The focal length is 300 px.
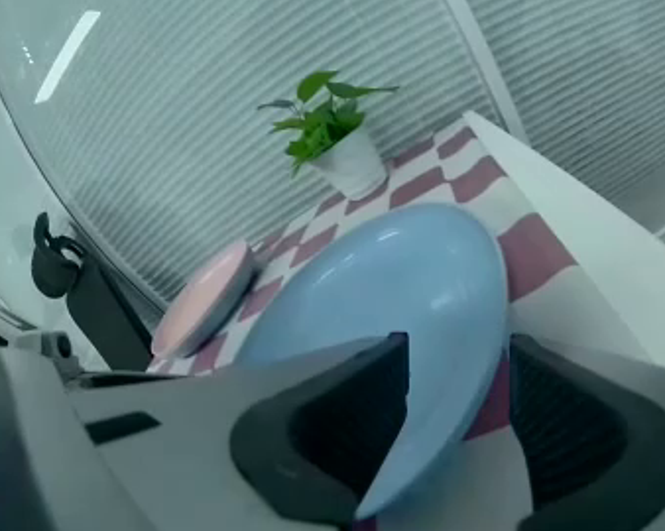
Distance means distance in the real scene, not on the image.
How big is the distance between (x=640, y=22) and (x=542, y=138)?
14.55 inches

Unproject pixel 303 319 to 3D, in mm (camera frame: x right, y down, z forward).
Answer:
(-29, 53, 314)

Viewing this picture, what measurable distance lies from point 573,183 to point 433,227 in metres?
0.12

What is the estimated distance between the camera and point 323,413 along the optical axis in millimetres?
74

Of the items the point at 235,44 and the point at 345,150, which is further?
the point at 235,44

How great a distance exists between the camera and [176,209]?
764 millimetres

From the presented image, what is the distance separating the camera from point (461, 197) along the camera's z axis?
276mm

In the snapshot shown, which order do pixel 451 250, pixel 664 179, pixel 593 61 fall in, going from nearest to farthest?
pixel 451 250, pixel 593 61, pixel 664 179

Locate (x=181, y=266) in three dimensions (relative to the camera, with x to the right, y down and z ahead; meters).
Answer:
(-0.424, 0.015, 0.880)

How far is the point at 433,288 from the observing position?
0.699 ft

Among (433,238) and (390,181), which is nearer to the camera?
(433,238)

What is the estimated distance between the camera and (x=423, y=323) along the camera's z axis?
20.3 cm

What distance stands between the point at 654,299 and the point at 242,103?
68.5 centimetres

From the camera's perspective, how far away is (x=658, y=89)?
316 mm

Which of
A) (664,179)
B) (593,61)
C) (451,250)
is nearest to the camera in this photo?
(451,250)

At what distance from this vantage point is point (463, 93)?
0.47 m

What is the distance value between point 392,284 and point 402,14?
48.7 cm

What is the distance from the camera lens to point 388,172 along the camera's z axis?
0.49 meters

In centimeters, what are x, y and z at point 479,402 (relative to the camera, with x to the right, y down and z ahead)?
(6.1, 6.6, 12.3)

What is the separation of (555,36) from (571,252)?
1.737 feet

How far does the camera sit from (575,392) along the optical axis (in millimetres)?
57

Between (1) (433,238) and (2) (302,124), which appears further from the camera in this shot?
(2) (302,124)

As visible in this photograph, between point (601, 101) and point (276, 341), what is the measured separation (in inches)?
28.79
